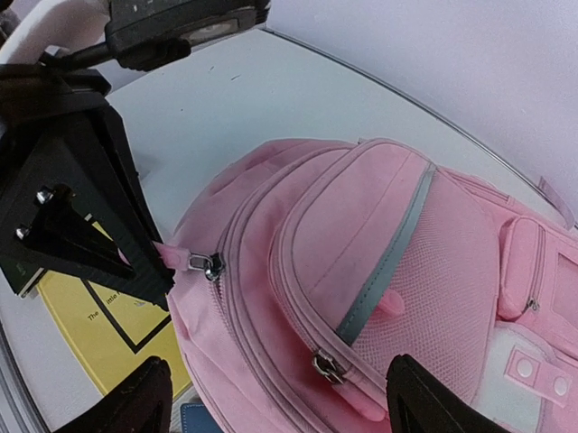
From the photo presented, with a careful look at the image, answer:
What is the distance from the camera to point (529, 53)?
0.324 meters

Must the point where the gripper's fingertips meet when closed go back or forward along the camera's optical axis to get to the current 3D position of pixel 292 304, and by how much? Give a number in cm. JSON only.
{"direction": "forward", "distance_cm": 3.5}

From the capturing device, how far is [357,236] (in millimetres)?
159

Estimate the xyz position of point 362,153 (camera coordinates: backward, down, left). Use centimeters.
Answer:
(-20.7, -4.4, -5.5)

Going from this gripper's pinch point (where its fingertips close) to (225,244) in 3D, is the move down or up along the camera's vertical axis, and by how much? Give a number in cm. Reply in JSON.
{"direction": "up", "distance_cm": 3.9}

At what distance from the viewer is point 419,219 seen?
0.612 ft

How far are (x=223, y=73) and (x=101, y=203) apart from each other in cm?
51.0

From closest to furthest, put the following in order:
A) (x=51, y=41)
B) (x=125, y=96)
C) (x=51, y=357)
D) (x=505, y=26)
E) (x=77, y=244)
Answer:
(x=51, y=41) → (x=77, y=244) → (x=51, y=357) → (x=505, y=26) → (x=125, y=96)

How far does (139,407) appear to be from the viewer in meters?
0.064

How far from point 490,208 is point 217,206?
234 mm

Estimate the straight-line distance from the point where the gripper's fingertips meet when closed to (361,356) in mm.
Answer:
47

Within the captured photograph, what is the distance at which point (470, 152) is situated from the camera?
44.3 cm

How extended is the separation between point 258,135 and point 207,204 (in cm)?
28.0

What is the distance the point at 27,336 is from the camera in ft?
0.834

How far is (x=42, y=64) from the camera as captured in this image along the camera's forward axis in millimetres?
77

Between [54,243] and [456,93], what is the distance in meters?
0.594

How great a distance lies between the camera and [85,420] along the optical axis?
5.0 cm

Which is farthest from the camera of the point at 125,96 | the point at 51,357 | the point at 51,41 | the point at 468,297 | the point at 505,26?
the point at 125,96

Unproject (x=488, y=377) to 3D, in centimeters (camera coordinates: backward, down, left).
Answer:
(-15.4, 10.5, -13.4)

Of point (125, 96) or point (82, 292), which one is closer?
point (82, 292)

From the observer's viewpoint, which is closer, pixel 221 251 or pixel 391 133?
pixel 221 251

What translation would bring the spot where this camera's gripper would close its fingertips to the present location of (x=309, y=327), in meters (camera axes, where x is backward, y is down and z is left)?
(-0.029, -0.006, -0.009)

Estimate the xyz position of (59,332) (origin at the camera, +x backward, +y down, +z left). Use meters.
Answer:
(-0.263, 0.125, 0.243)

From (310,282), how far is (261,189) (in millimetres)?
63

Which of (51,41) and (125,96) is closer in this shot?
(51,41)

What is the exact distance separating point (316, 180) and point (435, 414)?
5.50 inches

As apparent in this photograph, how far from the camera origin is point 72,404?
0.733 ft
